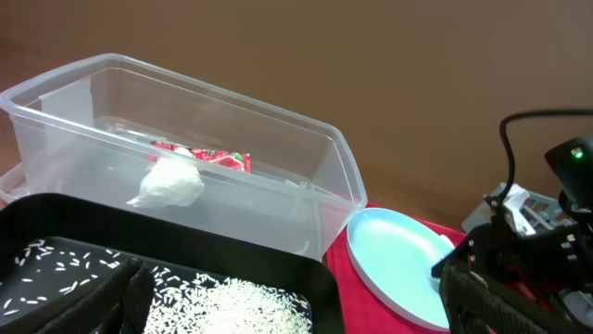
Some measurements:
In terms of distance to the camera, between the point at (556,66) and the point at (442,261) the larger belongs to the point at (556,66).
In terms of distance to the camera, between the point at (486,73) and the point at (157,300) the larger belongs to the point at (486,73).
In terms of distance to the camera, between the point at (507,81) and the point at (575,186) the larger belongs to the point at (507,81).
